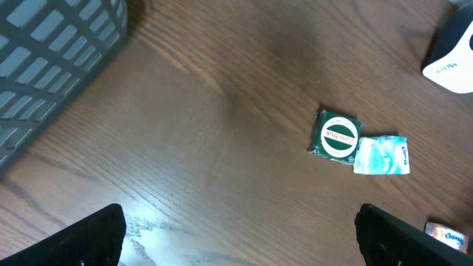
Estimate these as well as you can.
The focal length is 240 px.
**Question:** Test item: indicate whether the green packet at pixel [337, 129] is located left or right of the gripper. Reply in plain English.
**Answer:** For alignment with the green packet at pixel [337, 129], the direction of travel is right.

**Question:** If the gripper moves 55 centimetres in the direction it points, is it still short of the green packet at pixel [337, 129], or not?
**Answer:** No.

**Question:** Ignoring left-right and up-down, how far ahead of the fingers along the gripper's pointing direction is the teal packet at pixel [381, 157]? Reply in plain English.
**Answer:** Along the gripper's pointing direction, the teal packet at pixel [381, 157] lies ahead of the fingertips by 21.4 centimetres.

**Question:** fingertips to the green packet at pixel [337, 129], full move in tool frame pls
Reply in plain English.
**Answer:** In the end effector's own frame, reaching the green packet at pixel [337, 129] takes a move of 13.7 centimetres to the right, 6.9 centimetres down and 23.0 centimetres forward.

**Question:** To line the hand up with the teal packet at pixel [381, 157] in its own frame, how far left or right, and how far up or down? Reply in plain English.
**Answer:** Aligning the claw with the teal packet at pixel [381, 157] in the gripper's frame takes 20.0 centimetres to the right and 10.5 centimetres down.

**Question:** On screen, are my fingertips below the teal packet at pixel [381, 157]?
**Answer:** Yes.

